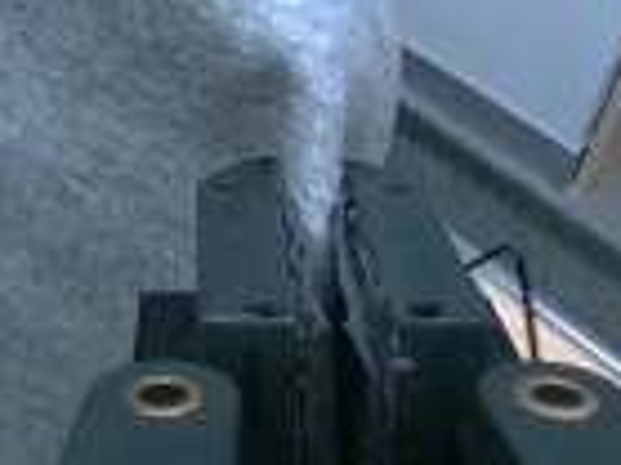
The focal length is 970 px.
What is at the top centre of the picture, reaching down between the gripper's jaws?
It is a piece of light grey cloth.

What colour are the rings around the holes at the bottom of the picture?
Brass or gold.

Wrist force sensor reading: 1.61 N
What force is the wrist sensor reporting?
The wrist sensor is reporting 1.61 N.

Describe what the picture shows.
A dark robot gripper holds a piece of pale grey fabric between its jaws, above a speckled grey surface with a pale panel at the upper right.

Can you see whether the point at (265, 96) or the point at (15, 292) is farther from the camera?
the point at (15, 292)

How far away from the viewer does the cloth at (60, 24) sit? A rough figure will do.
roughly 13 cm

